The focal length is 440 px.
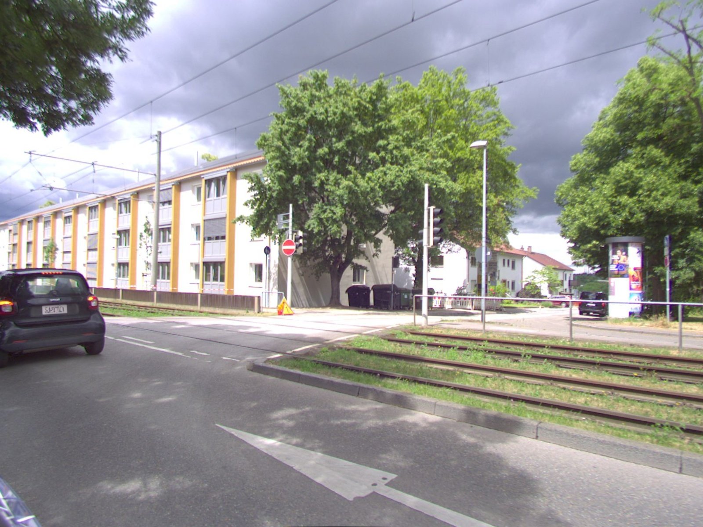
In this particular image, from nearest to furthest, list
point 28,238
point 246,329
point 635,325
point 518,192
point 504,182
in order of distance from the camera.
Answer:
point 246,329
point 635,325
point 518,192
point 504,182
point 28,238

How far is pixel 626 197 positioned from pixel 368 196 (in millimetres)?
13280

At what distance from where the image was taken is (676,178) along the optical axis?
22104 millimetres

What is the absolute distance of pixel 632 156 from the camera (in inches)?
928

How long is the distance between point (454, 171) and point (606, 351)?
77.9ft

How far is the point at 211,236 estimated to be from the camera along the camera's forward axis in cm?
2762

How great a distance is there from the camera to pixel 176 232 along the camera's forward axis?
3087 cm

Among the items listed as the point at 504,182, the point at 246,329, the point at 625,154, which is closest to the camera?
the point at 246,329

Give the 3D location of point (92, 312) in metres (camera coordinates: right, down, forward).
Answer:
(-4.32, 0.79, 7.18)

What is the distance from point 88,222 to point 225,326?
36.5 meters

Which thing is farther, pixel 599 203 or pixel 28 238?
pixel 28 238

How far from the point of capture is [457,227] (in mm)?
35362

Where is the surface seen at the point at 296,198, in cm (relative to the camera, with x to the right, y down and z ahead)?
(-255, -291, 2016)

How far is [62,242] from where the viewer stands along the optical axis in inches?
1864

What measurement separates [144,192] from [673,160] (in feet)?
115

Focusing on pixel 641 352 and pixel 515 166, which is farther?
pixel 515 166

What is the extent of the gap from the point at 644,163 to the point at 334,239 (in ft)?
54.5

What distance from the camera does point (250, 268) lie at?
25944mm

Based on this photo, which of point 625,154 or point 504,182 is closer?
point 625,154

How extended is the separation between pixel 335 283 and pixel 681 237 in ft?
57.0

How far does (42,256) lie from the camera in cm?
4954

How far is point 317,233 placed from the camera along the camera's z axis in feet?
67.4

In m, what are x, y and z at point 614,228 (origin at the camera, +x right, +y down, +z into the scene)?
(13.30, -1.75, 22.62)
